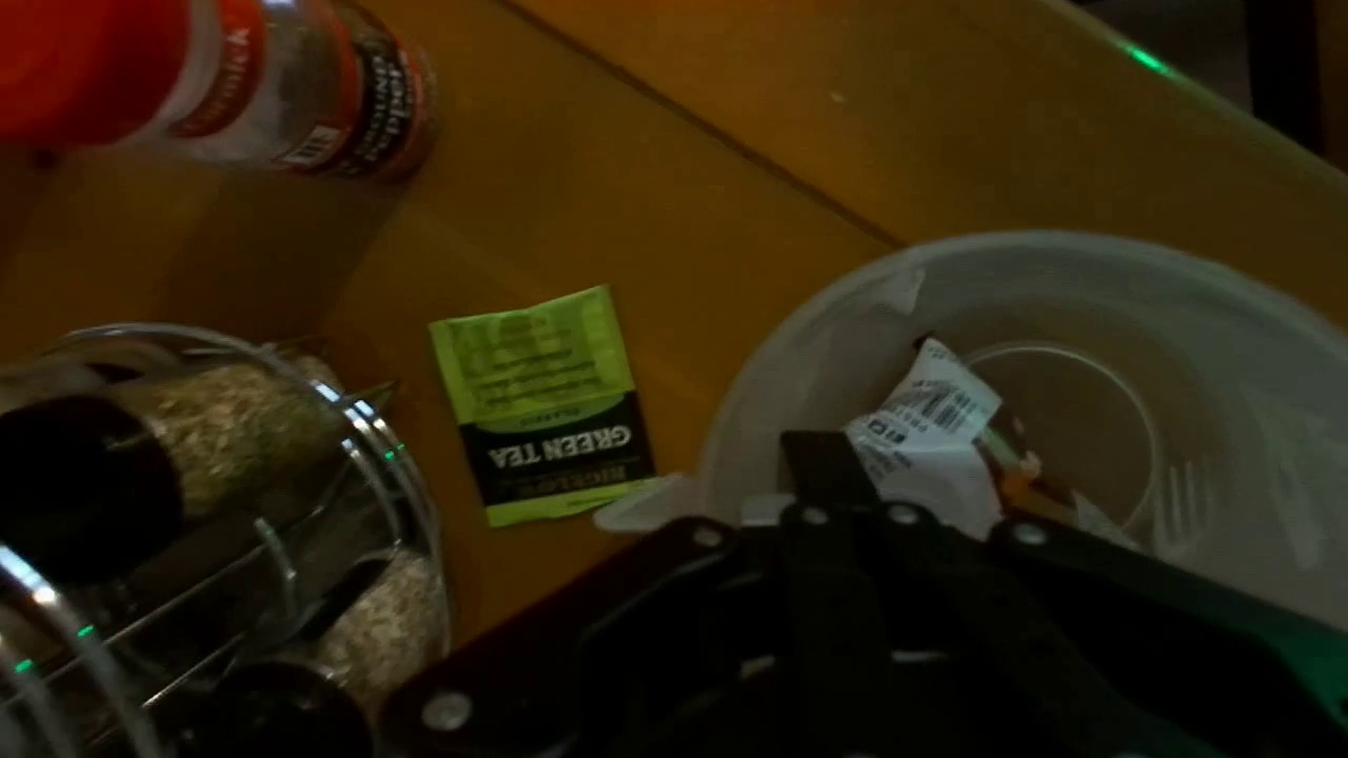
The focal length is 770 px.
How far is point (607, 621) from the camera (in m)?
0.099
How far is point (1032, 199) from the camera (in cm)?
23.9
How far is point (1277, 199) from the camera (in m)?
0.231
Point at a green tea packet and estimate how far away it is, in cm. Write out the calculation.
Position in the image: (535, 372)
Opposite edges: (519, 310), (573, 513)
Span in the image = √((573 - 519)² + (513 - 310)²) = 210 px
Actual span ≈ 7.4 cm
Depth = focal length · actual span / span in the image = 770 · 7.4 / 210 = 27.1 cm
